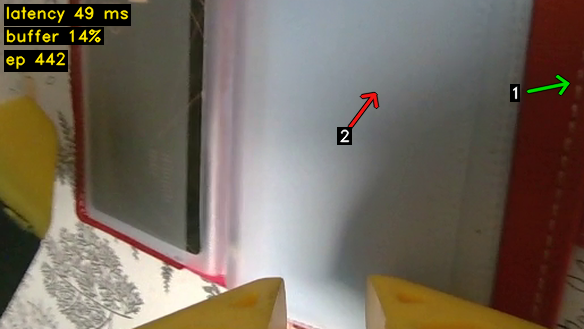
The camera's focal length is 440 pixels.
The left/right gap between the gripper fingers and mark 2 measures 1.1 centimeters to the right.
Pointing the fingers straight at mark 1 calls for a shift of 4.2 centimeters to the right and 4.6 centimeters up.
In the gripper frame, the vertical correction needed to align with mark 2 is 3.8 centimeters up.
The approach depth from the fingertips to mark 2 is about 2.0 centimeters.
